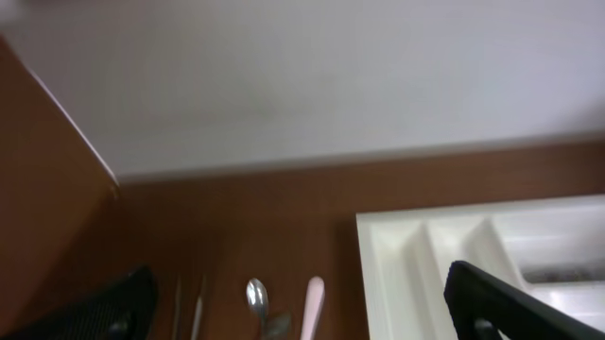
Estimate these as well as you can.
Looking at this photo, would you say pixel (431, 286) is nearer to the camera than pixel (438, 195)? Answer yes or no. yes
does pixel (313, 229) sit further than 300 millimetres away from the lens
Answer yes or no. yes
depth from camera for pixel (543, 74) roughly 491 millimetres
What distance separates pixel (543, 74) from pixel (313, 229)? roughly 450 millimetres
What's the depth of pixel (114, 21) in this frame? roughly 477 millimetres
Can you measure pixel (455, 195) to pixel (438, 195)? roughly 26 millimetres
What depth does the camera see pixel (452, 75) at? roughly 501 millimetres
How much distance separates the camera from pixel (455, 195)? roughly 505 millimetres
